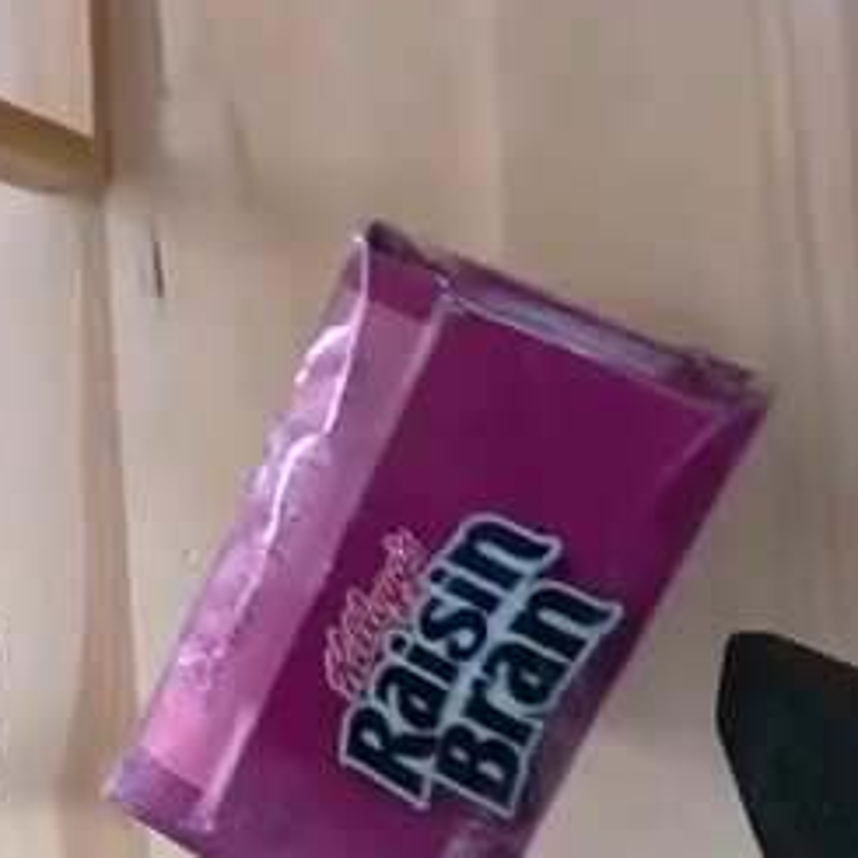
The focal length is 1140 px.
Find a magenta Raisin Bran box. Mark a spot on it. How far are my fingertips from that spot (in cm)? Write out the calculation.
Where the fingertips would meet: pixel (375, 685), depth ≈ 11.0 cm
Magenta Raisin Bran box: pixel (509, 443), depth ≈ 10.8 cm
Ahead = object depth − fingertip depth = 10.8 − 11.0 = -0.2 cm
Right of the fingertips ≈ 1.3 cm
Down from the fingertips ≈ -2.3 cm
Distance = √(ahead² + right² + down²) = √((-0.2)² + 1.3² + (-2.3)²) = 2.6 cm
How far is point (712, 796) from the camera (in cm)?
22.3
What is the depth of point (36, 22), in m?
0.258
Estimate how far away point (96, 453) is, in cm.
26.4
